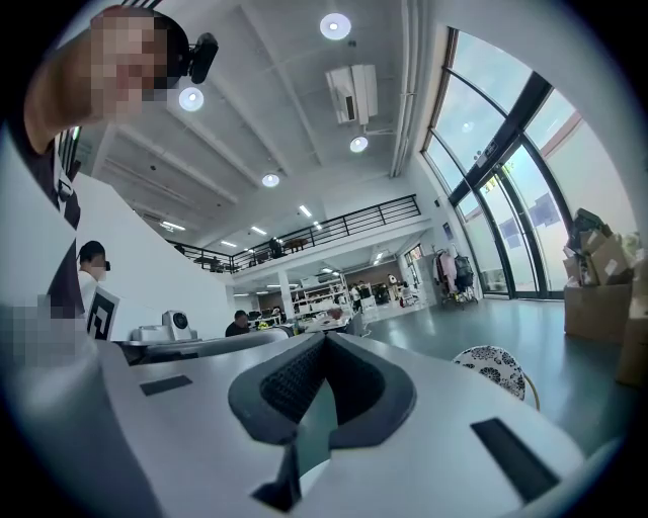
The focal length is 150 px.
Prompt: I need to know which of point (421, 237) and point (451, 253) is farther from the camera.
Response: Point (421, 237).

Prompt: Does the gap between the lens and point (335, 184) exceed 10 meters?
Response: No

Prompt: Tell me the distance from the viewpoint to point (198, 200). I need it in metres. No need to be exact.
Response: Looks like 5.5 meters.

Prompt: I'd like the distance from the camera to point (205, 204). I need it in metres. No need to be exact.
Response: It's about 5.9 meters away.

